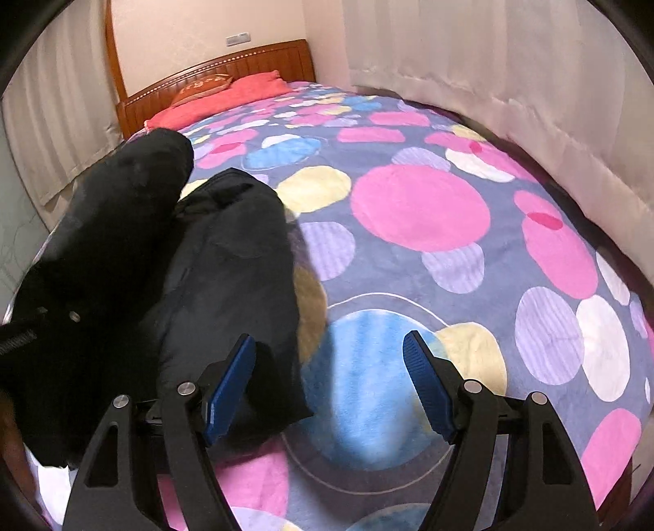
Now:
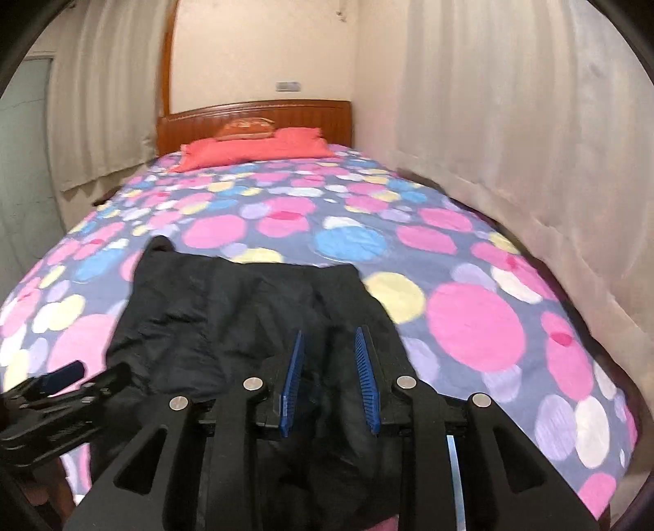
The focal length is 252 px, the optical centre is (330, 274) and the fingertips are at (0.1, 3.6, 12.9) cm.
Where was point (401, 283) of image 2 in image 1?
[326, 173]
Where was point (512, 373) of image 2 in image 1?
[469, 253]
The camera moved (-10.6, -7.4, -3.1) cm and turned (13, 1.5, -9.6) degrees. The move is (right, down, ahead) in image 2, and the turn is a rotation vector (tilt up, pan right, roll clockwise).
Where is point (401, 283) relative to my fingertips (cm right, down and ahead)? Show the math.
Match in image 1: (326, 173)
Lens distortion: small
Without the rotation = (326, 173) rotated by (-13, -1.5, 9.6) degrees = (331, 235)
Parallax in x = 331 − 401 = -70 px
Pixels from centre = 331 − 330 = 1 px
Depth = (focal length × move right − pixels from centre × move ahead) / parallax = (252 × (-10.6) − 1 × (-3.1)) / (-70) = (-2671.2 − (-3.1)) / (-70) = -2668.1 / (-70) = 38.1 cm
Right of the camera ≈ 11.0 cm
Down from the camera ≈ 1.4 cm
Offset = (right, down, depth) − fingertips = (11.0, 1.4, 38.1) − (0.1, 3.6, 12.9) = (10.9, -2.2, 25.2) cm
Between the fingers? no
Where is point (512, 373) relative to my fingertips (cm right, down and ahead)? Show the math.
Match in image 1: (469, 253)
Lens distortion: too large to triangulate
Depth ≈ 23.5 cm
Right of the camera ≈ 22.6 cm
Down from the camera ≈ 12.3 cm
Offset = (right, down, depth) − fingertips = (22.6, 12.3, 23.5) − (0.1, 3.6, 12.9) = (22.5, 8.7, 10.6) cm
Between the fingers? no
